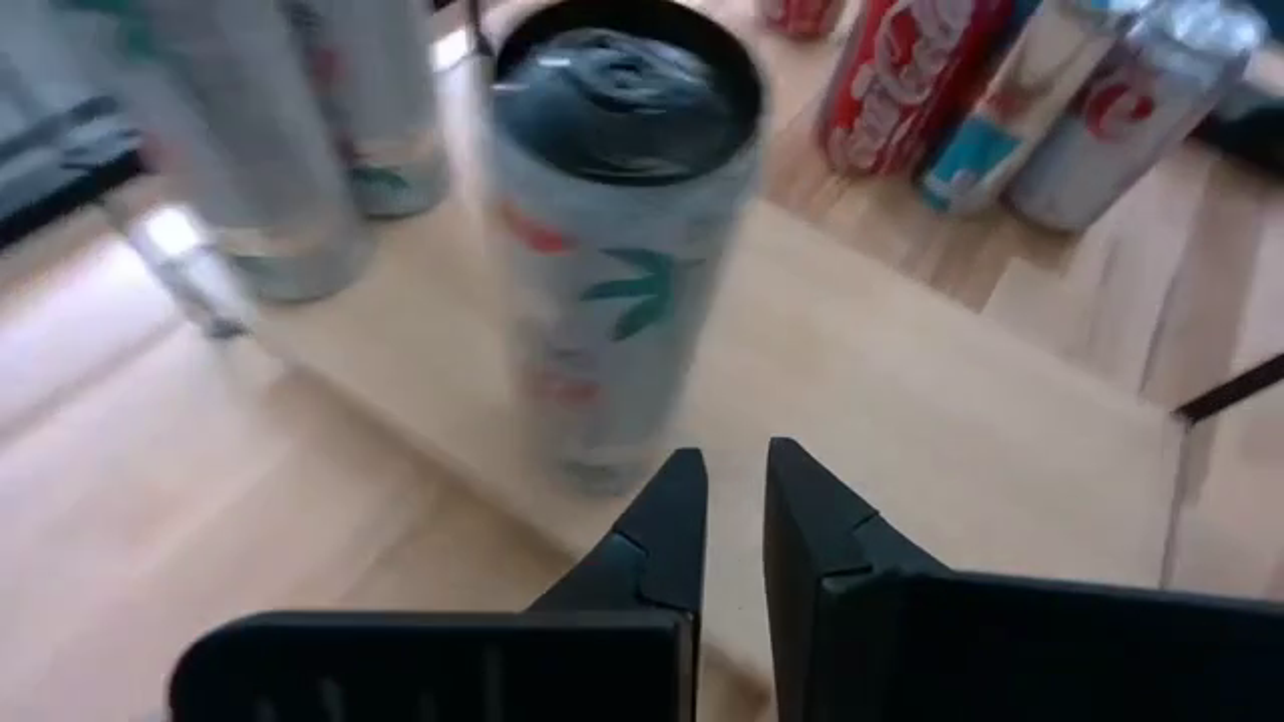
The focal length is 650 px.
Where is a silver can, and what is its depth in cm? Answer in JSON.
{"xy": [1072, 31], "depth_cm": 31.0}
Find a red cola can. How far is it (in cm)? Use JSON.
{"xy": [919, 41], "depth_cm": 33.3}
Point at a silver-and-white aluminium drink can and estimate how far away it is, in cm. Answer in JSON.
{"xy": [626, 103], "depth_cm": 12.3}
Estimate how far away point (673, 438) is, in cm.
26.0
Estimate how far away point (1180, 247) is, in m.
0.417
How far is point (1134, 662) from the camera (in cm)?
3.5
